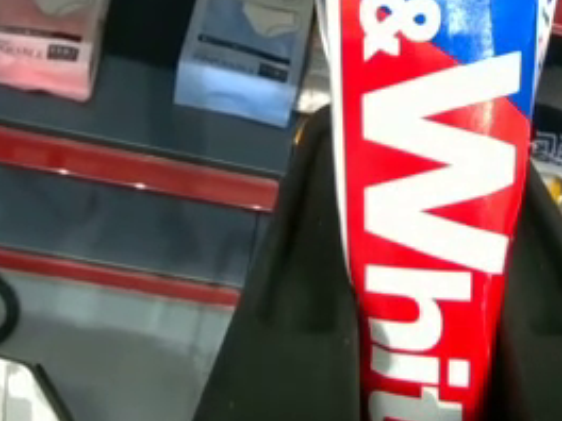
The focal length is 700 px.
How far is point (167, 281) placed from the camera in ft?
3.53

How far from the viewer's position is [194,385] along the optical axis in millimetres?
1100

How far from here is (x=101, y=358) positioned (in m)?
1.09

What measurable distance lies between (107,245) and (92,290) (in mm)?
90

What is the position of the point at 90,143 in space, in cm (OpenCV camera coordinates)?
(-18.3, -6.6, 69.1)

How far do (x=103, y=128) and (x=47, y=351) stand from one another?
0.52m

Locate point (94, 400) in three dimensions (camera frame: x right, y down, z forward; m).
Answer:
(-0.271, 0.279, 1.080)

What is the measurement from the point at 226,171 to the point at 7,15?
0.26 meters

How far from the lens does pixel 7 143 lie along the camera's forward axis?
698mm

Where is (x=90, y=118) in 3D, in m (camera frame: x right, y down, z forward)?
(-0.185, -0.091, 0.695)

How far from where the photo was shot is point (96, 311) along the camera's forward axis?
1108 mm

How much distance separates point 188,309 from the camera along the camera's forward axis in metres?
1.12

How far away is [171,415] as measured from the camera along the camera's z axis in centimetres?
108.8

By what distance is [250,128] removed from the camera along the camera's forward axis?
0.71m

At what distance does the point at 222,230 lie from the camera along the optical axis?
1085mm

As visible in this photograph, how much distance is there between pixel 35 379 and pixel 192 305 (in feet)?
0.96
